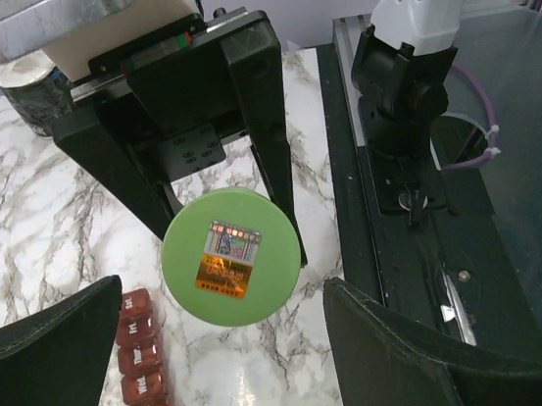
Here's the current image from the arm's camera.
Operator: Tell me the along-axis distance from the gripper's tips to the containers at x=145, y=387.
A. 3.1 inches B. 1.5 inches
Robot: B.
Operator: The containers at x=145, y=387: left or right of the hand?
A. right B. left
Robot: B.
